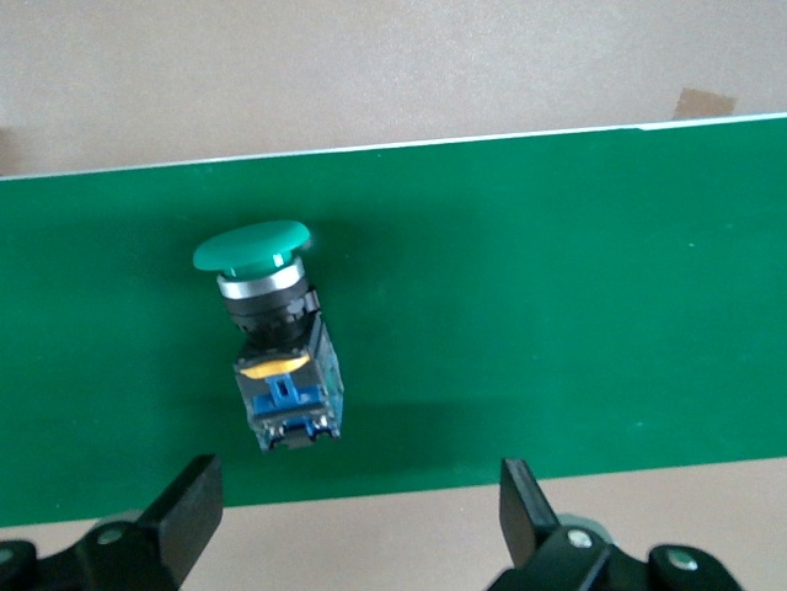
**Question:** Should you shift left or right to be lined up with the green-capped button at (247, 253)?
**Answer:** Left.

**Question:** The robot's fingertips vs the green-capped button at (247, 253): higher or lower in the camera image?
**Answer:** Lower.

